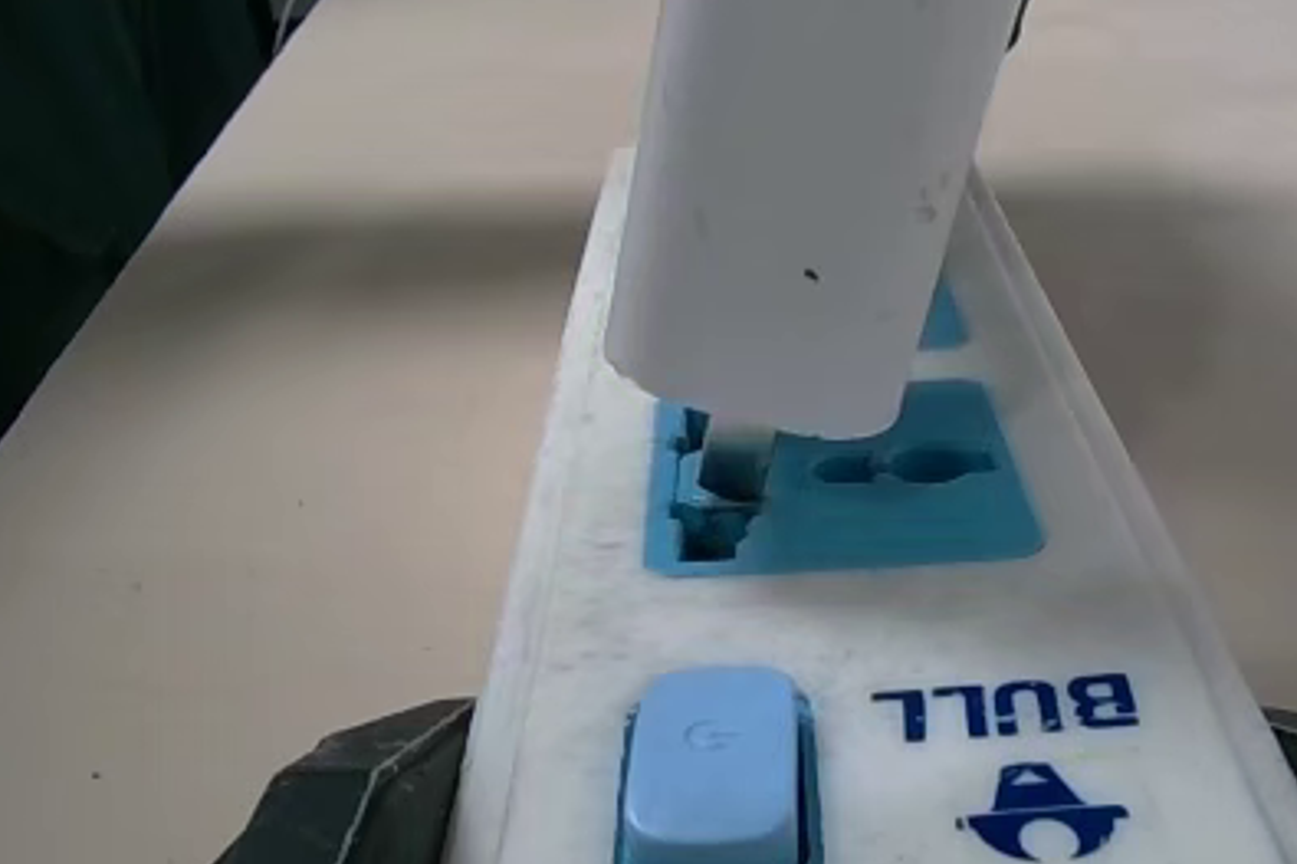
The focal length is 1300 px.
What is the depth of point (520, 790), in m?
0.08
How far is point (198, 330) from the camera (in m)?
0.25
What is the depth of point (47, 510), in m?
0.19
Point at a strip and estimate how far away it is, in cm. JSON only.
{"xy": [884, 816], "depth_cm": 7.7}
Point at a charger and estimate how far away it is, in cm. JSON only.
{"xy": [825, 113], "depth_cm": 7.4}
